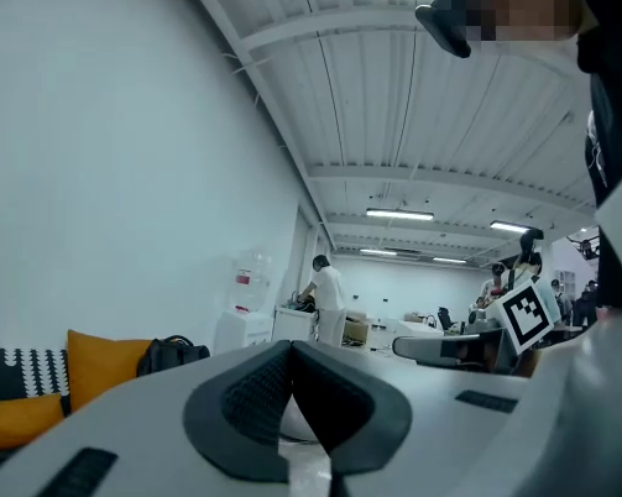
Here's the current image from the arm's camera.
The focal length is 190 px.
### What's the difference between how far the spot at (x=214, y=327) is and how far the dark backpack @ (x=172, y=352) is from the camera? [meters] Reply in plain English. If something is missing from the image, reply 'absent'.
In this image, the spot at (x=214, y=327) is behind the dark backpack @ (x=172, y=352) by roughly 0.54 meters.

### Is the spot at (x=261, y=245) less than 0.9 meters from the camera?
No.

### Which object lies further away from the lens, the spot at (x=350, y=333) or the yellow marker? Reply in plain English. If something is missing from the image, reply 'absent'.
absent

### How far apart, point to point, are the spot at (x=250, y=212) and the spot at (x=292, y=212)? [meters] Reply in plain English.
The 3D distance between the spot at (x=250, y=212) and the spot at (x=292, y=212) comes to 0.93 meters.

